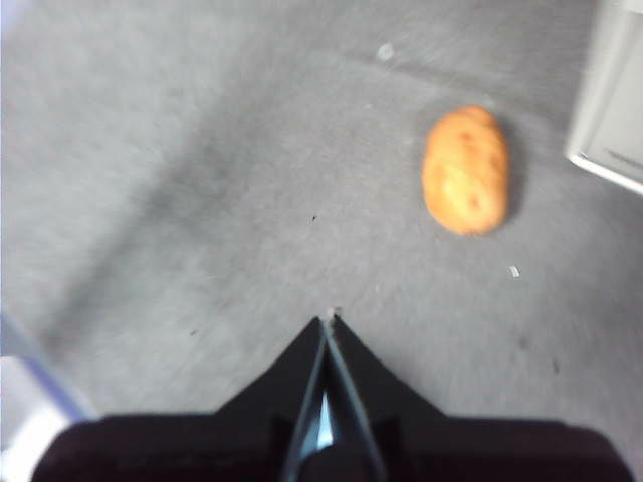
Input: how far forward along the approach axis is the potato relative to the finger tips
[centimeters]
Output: 19.8 cm.
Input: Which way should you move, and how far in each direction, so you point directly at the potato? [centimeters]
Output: Right 9.6 cm; up 0.3 cm.
